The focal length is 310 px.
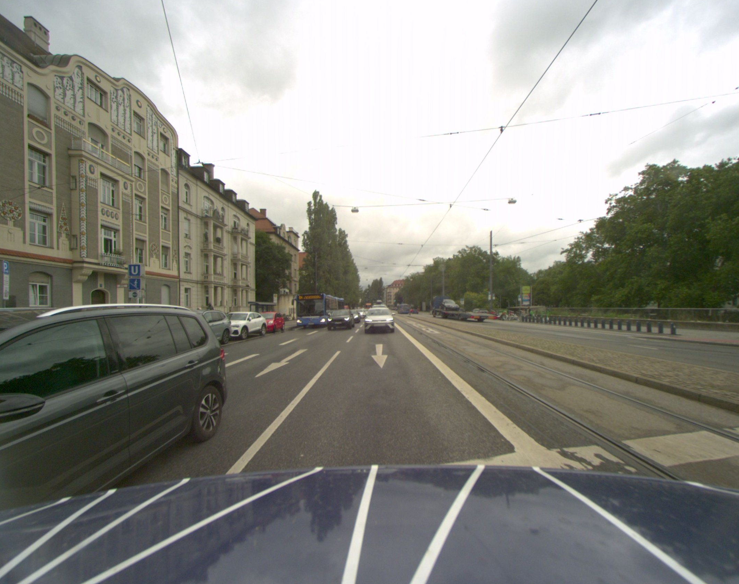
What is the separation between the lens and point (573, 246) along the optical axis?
61665 millimetres

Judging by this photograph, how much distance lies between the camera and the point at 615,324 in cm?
2435

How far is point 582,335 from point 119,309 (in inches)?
1264

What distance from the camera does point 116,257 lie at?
77.7 feet

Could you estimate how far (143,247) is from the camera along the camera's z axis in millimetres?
28270

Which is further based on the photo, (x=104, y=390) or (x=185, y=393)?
(x=185, y=393)

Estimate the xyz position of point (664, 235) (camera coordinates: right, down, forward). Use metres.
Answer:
(47.65, -9.00, 50.53)

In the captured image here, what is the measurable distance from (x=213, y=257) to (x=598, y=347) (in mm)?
37768

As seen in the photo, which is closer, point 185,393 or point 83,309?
point 185,393

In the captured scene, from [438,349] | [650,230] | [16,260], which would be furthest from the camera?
[650,230]

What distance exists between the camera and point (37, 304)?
21.4 meters

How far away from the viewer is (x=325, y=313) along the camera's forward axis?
86.8 ft

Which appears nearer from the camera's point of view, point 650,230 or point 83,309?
point 83,309

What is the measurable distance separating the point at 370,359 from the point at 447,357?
230 cm

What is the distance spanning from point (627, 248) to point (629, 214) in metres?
7.31

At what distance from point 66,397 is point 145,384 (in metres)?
0.55

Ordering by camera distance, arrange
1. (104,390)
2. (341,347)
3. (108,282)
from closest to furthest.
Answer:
(104,390) → (341,347) → (108,282)

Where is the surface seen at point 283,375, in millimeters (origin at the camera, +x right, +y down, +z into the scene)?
(-2186, 2130, 7905)

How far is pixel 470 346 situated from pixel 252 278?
1843 inches

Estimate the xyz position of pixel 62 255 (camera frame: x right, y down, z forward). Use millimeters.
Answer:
(-19849, -2319, 20846)

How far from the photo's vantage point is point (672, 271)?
43.2 m

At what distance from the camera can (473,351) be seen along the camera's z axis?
1041 cm

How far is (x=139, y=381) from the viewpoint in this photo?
2.88m
